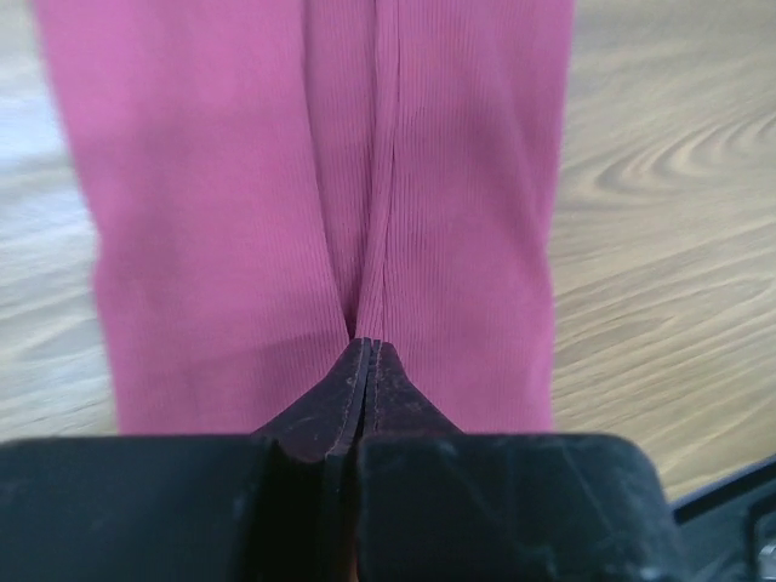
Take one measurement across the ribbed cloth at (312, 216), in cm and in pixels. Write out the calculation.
Actual size ≈ 16.7 cm
Edge pixels: (93, 216), (549, 216)
Size in the image = 549 - 93 = 456 px
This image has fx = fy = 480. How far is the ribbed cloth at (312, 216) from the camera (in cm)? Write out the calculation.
Distance = focal length · actual size / size in the image = 480 · 16.7 / 456 = 17.6 cm
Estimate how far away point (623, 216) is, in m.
0.21
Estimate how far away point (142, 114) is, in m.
0.15
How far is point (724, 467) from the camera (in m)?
0.27
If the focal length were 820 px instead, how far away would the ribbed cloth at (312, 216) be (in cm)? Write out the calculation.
Distance = focal length · actual size / size in the image = 820 · 16.7 / 456 = 30.0 cm
